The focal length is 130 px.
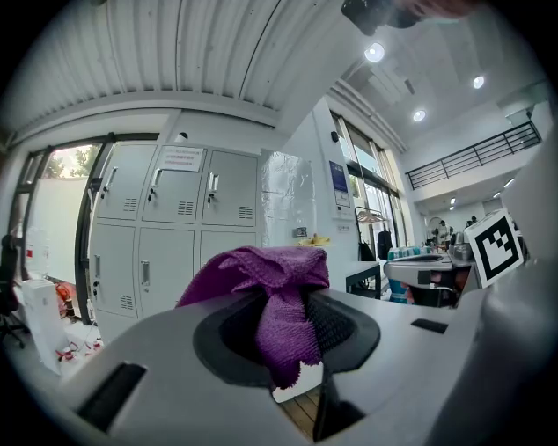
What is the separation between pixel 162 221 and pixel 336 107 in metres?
4.740

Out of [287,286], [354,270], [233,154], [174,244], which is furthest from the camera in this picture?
[354,270]

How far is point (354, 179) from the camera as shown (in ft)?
8.592

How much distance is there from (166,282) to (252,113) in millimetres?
1663

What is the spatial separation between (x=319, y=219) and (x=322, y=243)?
2.286 feet

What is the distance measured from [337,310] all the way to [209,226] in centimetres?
62.0

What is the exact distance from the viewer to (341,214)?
1661mm

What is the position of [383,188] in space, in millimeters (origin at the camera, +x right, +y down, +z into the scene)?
(3184, -1051, 3373)

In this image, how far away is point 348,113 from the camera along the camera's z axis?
3137mm

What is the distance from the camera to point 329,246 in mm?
769

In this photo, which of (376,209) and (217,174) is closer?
(217,174)

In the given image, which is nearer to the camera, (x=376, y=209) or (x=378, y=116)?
(x=376, y=209)

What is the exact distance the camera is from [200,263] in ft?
1.730

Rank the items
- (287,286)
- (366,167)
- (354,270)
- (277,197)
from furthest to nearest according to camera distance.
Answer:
(366,167), (354,270), (277,197), (287,286)

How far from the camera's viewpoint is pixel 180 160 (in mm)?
553

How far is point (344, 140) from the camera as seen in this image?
288.8 centimetres

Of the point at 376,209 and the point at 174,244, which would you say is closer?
the point at 174,244

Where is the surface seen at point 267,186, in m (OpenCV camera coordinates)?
(-0.074, -0.229, 0.802)

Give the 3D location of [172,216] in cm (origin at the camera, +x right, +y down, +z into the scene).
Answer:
(-47.6, -2.7, 50.8)

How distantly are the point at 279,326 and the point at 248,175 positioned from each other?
28.67 inches

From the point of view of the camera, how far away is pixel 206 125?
107.5 centimetres

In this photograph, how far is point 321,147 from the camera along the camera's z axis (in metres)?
1.790

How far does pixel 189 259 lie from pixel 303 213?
27.78 inches
